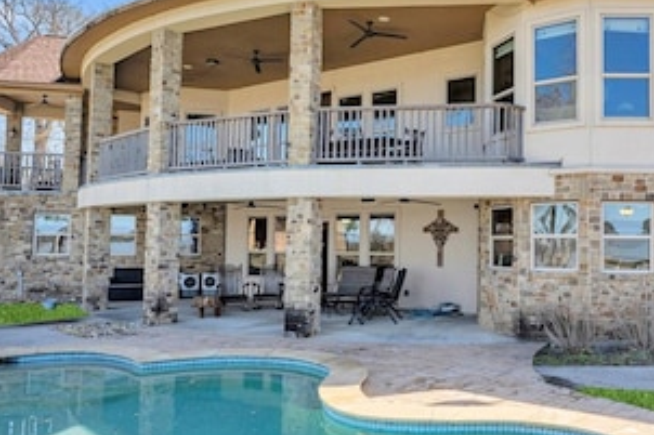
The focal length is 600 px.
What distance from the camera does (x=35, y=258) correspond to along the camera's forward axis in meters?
20.4

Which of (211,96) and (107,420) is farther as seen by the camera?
(211,96)

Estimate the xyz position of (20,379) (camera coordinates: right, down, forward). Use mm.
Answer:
(-4643, 2616, 10511)

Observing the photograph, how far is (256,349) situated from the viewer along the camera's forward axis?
35.6 ft

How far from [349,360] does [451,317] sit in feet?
18.7

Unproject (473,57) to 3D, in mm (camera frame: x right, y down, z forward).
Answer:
(3685, -3953, 14896)

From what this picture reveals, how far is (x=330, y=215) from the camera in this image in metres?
18.0

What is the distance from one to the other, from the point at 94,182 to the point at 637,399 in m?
15.3

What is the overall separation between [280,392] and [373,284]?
6.34 meters

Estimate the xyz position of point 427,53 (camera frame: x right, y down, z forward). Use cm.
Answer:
(271, -422, 1583)

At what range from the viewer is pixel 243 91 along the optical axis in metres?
21.2

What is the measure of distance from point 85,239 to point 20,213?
133 inches

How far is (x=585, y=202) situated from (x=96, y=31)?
12518mm

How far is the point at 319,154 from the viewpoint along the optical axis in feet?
42.9

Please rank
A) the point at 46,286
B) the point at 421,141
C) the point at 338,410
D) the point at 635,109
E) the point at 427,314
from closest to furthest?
the point at 338,410 → the point at 635,109 → the point at 421,141 → the point at 427,314 → the point at 46,286

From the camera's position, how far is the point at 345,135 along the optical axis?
13.2 m

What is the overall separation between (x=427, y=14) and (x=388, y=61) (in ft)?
11.5

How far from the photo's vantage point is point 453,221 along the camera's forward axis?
15.5m

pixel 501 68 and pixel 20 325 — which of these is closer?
pixel 501 68

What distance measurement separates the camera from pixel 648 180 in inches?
415

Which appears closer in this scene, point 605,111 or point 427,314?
point 605,111

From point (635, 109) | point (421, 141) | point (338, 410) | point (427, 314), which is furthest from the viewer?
point (427, 314)

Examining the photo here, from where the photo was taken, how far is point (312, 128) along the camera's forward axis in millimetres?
12889
